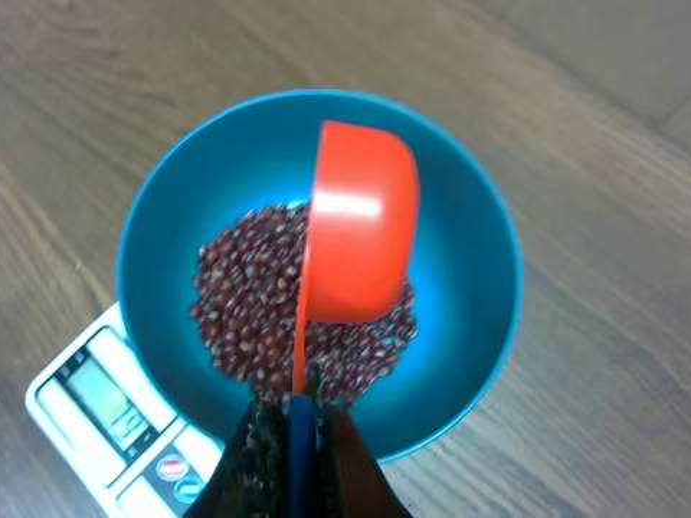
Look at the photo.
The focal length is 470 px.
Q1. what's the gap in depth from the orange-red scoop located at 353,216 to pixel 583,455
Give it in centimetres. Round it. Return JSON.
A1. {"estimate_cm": 14}

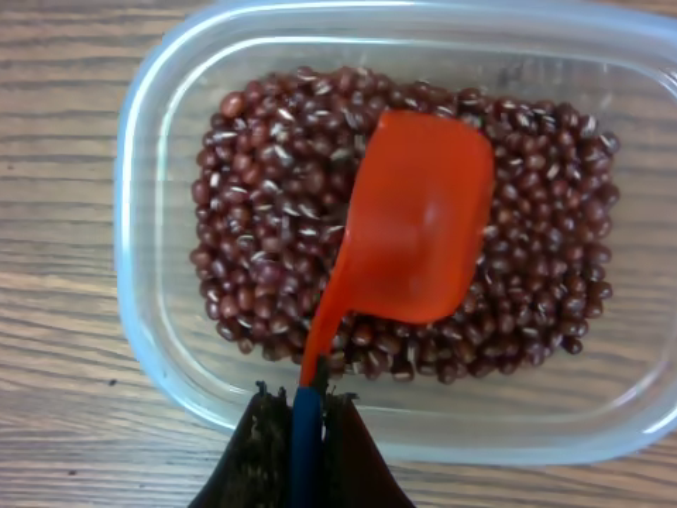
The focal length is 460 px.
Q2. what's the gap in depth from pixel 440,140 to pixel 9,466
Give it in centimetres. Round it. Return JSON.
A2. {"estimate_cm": 8}

